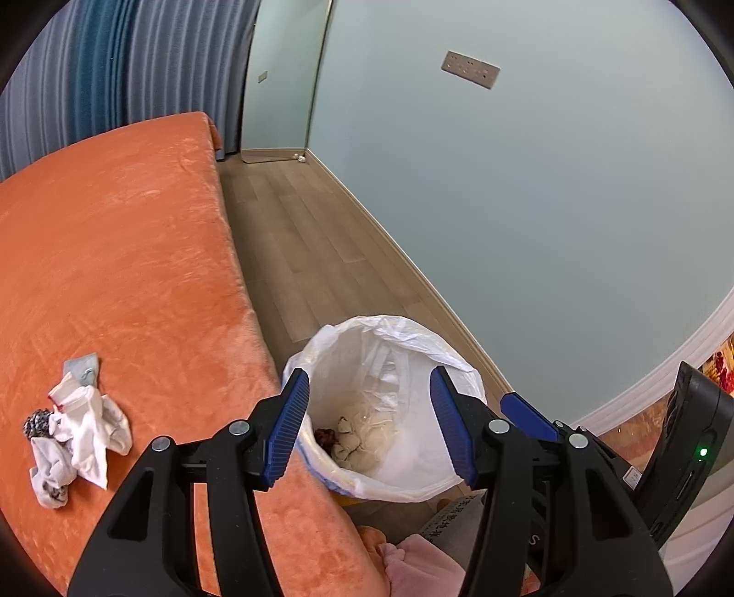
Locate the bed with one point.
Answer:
[115, 258]

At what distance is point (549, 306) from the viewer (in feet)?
2.502

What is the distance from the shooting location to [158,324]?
0.316 m

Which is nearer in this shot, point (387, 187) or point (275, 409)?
point (275, 409)

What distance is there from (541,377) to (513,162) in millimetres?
727

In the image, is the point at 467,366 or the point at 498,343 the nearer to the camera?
the point at 467,366

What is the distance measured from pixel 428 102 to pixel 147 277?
111.0 cm

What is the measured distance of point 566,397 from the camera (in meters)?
0.747

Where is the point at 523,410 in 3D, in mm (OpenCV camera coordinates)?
(114, 83, 175)

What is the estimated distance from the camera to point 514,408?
0.182 meters

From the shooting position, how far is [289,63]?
1.334 metres

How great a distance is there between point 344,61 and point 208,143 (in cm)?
106.1

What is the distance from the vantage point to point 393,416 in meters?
0.503

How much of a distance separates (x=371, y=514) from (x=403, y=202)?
1.191m

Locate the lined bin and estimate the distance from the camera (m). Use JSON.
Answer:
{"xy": [464, 368], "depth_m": 0.381}

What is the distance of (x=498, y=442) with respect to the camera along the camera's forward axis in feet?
0.226

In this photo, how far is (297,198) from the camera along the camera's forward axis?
4.903 feet

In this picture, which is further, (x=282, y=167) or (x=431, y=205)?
(x=282, y=167)

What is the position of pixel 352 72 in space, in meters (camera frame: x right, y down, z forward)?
(-0.091, -1.265, 1.213)
